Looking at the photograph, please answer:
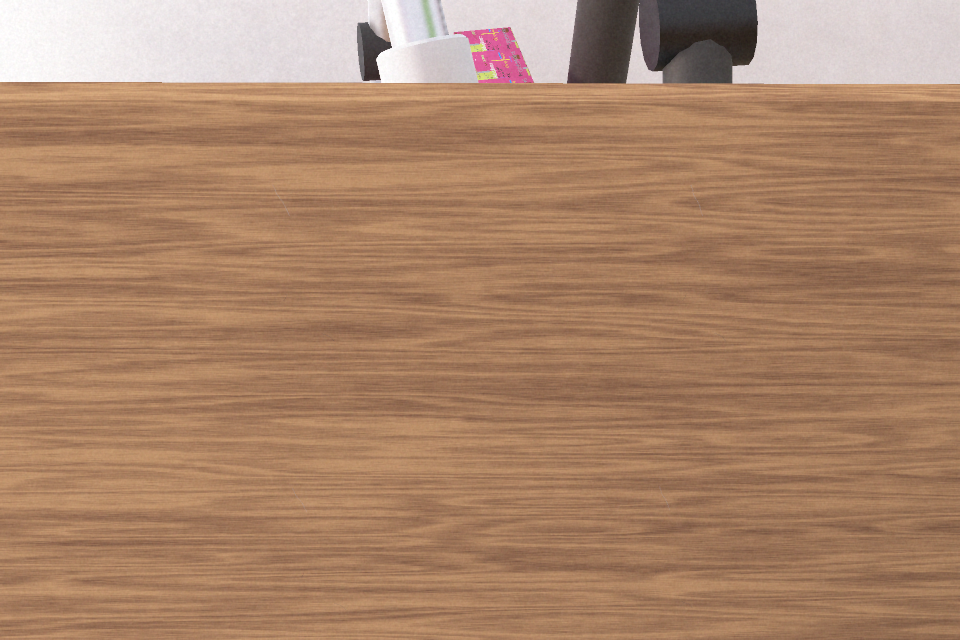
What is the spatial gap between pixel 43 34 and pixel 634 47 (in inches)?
28.23

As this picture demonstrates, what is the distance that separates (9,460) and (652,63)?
0.630 meters

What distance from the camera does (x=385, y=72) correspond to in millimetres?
1443

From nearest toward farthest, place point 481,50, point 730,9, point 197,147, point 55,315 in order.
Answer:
point 197,147, point 55,315, point 730,9, point 481,50

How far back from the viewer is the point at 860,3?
7.507 ft

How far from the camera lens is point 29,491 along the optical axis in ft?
4.382

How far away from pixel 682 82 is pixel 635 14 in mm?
236

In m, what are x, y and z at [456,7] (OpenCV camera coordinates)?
(-0.028, -0.376, 2.280)

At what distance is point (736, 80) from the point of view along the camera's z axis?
2353mm

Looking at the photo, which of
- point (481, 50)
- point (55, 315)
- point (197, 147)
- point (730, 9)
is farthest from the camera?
point (481, 50)

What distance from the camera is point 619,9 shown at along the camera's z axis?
1.758 meters

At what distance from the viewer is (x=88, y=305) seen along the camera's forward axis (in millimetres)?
1232

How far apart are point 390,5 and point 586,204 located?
332mm

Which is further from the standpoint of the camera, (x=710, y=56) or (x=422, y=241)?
(x=710, y=56)

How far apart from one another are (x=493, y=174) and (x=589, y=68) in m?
0.673

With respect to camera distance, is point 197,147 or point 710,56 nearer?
point 197,147

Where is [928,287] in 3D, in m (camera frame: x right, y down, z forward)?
(0.293, -0.021, 1.238)

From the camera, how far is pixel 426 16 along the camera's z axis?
144.0 cm

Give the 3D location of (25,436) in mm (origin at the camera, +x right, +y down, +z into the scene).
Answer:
(-312, 80, 1303)

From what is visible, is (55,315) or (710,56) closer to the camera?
(55,315)

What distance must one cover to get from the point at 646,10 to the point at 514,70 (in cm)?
25.4

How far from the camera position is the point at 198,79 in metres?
2.335

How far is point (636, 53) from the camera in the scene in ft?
7.629
